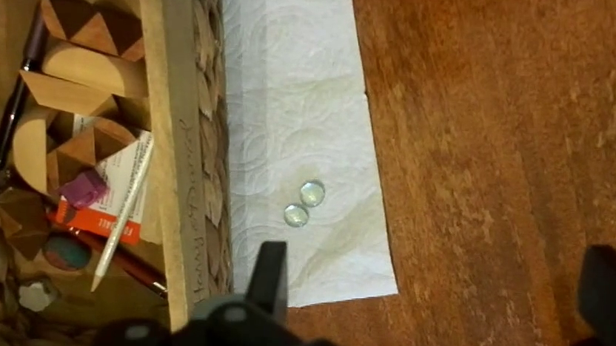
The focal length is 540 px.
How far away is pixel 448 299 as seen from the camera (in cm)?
41.9

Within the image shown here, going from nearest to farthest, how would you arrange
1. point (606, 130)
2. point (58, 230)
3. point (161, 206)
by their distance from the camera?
point (161, 206) < point (606, 130) < point (58, 230)

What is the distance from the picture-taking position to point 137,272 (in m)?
0.434

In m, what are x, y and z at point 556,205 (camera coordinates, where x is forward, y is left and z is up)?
(0.386, -0.180, -0.024)

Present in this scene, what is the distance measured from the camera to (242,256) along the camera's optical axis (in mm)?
432

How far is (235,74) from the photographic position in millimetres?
391

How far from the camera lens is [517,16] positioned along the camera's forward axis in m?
0.353

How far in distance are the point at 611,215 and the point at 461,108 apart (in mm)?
135

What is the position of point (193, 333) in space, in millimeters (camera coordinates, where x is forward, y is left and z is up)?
(115, 24, -34)

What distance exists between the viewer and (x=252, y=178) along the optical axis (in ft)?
1.348

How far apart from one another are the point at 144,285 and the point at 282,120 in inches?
7.14

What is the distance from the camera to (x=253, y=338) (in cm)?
10.6

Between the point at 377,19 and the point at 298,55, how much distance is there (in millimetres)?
58

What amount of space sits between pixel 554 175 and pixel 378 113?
13.2 cm

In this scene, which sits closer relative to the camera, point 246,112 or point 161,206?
point 161,206

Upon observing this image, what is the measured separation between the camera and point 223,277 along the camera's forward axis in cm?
40.1

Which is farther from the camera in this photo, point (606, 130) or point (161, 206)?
point (606, 130)

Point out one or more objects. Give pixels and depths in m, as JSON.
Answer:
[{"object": "slim white pencil", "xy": [121, 220], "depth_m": 0.411}, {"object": "brown box", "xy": [170, 120], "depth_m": 0.282}, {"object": "worn reddish-brown desk", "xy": [518, 120], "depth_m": 0.372}, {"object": "quilted white paper towel", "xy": [304, 83], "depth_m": 0.384}]
